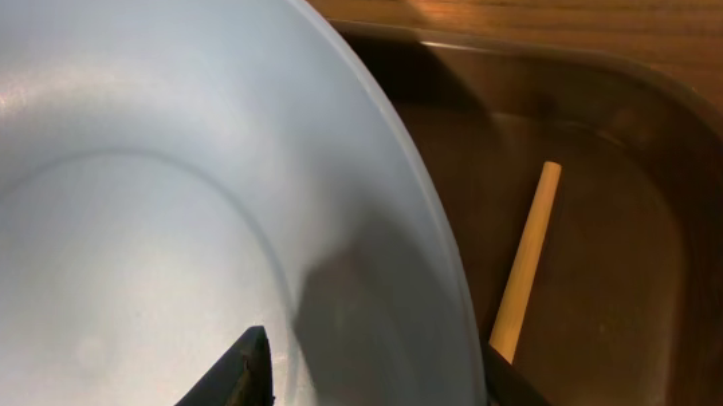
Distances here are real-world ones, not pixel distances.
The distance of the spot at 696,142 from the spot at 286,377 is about 114 mm.
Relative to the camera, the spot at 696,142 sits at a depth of 99 mm.
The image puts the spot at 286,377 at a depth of 111 mm.
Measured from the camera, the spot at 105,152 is 124 mm away.
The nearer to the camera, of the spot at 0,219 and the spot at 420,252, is the spot at 420,252.
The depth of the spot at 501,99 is 116 mm.
